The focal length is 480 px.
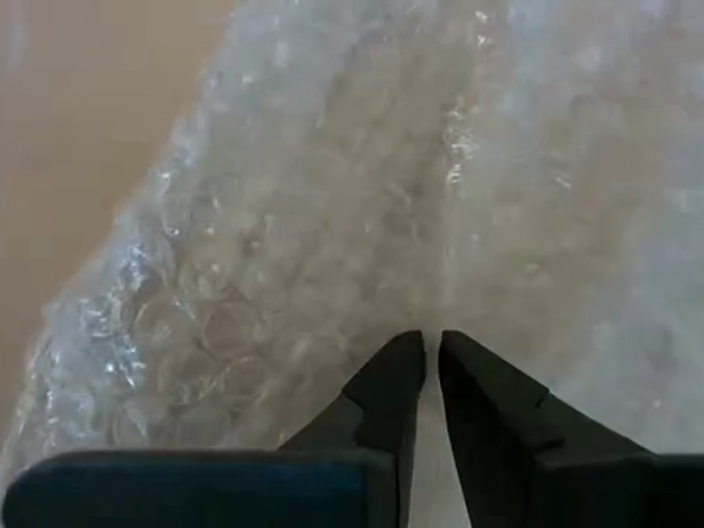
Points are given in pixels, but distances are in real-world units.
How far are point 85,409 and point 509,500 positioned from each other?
0.261 ft

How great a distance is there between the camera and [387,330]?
11.3 centimetres

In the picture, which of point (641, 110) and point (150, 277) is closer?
point (150, 277)

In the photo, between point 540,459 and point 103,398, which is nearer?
point 540,459

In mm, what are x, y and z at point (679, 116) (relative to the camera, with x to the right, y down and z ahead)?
(93, -42, 128)

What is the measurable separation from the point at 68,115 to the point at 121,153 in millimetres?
10

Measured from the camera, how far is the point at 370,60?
0.351ft

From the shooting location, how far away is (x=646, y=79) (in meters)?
0.126

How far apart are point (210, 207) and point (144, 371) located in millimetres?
35

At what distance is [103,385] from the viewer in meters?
0.095

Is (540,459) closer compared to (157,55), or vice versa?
(540,459)

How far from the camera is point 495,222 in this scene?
0.119 metres

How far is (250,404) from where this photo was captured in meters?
0.104

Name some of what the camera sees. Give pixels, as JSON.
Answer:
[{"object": "bubble wrap", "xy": [434, 294]}]

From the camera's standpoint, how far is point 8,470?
0.091 metres

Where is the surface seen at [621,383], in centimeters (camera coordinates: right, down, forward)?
(7.5, 3.3, 12.6)

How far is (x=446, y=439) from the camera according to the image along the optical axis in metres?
0.106

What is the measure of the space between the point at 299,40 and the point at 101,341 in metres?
0.073
